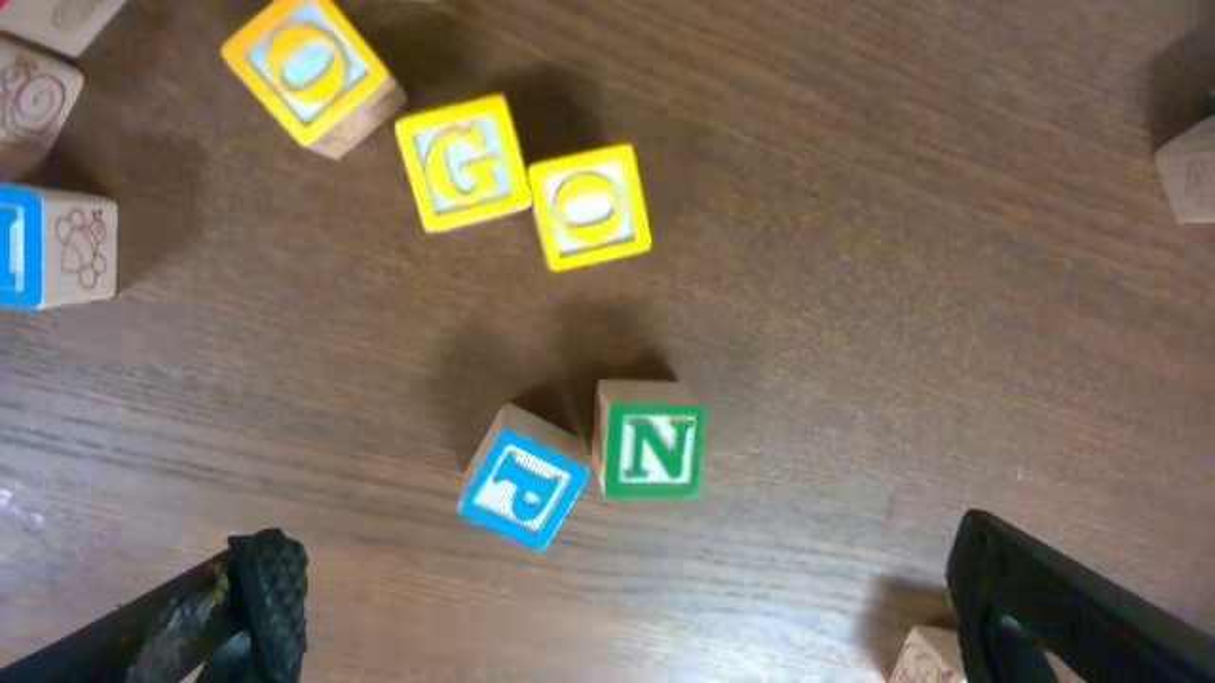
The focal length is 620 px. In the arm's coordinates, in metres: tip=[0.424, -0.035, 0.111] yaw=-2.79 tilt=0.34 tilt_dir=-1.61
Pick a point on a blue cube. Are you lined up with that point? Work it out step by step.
Blue cube: at (523, 488)
Going straight down, the gripper lands at: (558, 390)
Error right in the image: about -0.012 m
Error up in the image: about -0.023 m
Image right, in the arm's axes = (cos(yaw), sin(yaw)) = (cos(-2.79), sin(-2.79)) = (-0.939, -0.344)
Image up, in the arm's axes = (-sin(yaw), cos(yaw)) = (0.344, -0.939)
Move = error right * image right + error up * image up = -0.012 * (-0.939, -0.344) + (-0.023) * (0.344, -0.939) = (0.003, 0.026) m
Target = tip + move = (0.424, -0.035) + (0.003, 0.026) = (0.427, -0.009) m
Distance to move = sqrt(0.003^2 + 0.026^2) = 0.026 m
Lined up (within 0.02 m)? 0.026 >= 0.02, so no
